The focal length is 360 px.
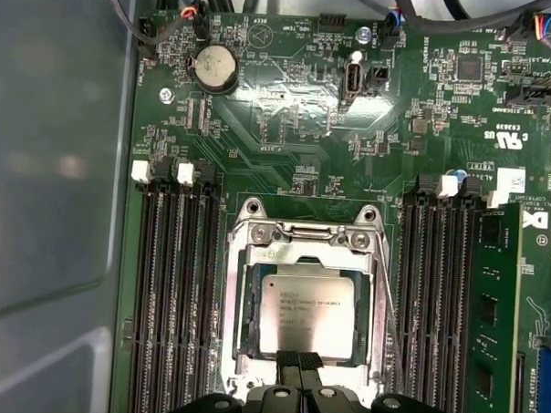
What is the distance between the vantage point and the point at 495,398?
143 millimetres

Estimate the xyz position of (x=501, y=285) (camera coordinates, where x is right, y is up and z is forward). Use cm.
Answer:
(9.2, -3.2, 14.6)

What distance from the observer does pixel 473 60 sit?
176 millimetres

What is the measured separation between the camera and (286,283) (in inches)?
6.47

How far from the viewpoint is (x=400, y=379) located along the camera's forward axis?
167 mm

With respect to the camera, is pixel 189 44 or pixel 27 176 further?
pixel 189 44

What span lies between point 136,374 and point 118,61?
0.148 m

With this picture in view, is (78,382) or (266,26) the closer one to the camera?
(78,382)

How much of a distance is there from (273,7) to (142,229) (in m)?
0.135

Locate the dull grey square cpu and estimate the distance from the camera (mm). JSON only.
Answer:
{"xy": [306, 311], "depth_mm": 163}

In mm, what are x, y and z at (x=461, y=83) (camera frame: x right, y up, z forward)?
(90, 60, 176)

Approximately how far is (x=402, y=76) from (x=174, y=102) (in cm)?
11.2

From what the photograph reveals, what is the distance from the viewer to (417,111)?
0.175m

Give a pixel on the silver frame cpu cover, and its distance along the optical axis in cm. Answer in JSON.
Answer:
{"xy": [238, 304], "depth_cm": 17.1}

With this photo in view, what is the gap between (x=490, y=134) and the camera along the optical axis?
0.174 metres

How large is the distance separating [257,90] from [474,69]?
10.6 centimetres

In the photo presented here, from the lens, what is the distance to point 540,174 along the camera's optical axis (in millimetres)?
172

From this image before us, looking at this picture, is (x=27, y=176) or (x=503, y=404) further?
(x=503, y=404)

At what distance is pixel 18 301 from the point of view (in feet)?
0.362
